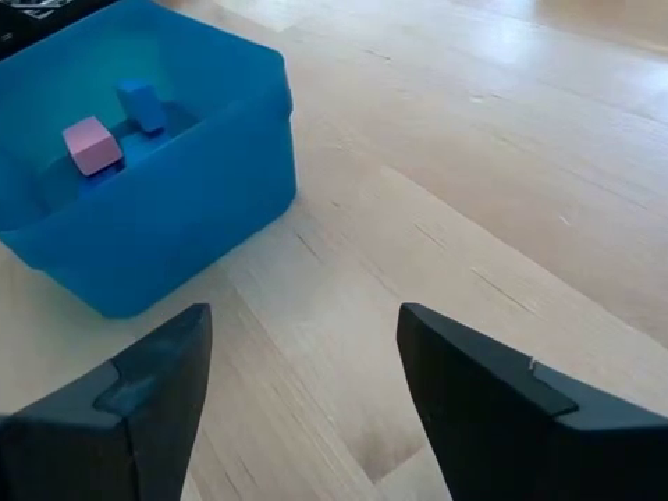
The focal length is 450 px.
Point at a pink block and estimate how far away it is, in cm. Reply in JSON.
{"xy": [92, 144], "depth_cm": 25.4}
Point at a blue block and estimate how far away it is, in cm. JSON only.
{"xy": [139, 103], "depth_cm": 25.9}
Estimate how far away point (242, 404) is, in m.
0.161
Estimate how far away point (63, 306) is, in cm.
22.1
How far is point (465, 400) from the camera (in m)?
0.077
